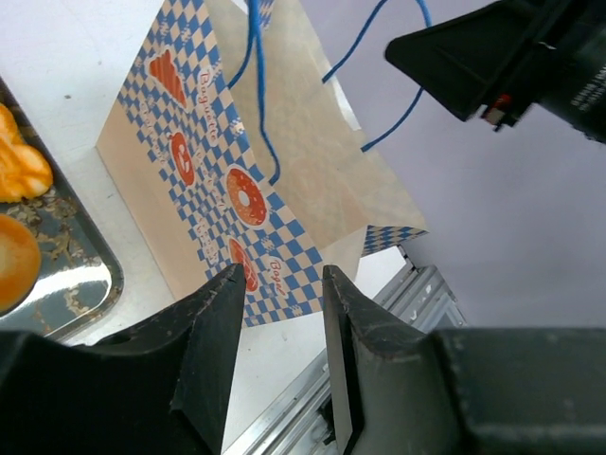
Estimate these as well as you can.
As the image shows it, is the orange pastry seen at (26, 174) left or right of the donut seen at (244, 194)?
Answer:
left
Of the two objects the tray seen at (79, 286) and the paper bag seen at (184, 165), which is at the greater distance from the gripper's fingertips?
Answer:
tray
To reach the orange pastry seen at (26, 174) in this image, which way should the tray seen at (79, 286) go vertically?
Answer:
up
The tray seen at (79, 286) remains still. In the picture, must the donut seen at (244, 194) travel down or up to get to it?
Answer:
down
